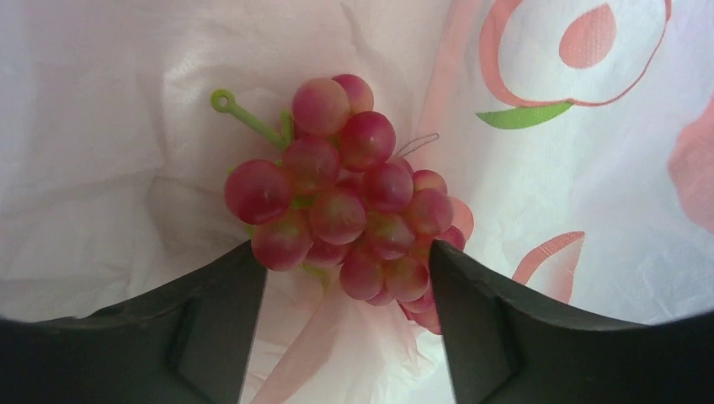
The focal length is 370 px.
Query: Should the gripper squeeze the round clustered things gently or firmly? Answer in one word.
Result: Gently
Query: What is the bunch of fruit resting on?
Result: The bunch is resting on a pale, crinkled plastic sheet or bag with a printed pattern.
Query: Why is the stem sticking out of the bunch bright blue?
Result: It isn't blue; it's green.
Query: Tell me how far into the scene the grapes at column 341, row 211 sits, measured from the camera.
Result: 115 millimetres
Query: hey which is further back, pixel column 417, row 181 or pixel column 168, row 55
Result: pixel column 417, row 181
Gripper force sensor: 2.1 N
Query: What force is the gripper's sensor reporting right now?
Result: 2.1 N
Query: Along the viewing direction, how far away is pixel column 75, row 172?
Result: 109 millimetres
Query: So which is further, pixel column 423, row 43 or pixel column 118, row 336?
Result: pixel column 423, row 43
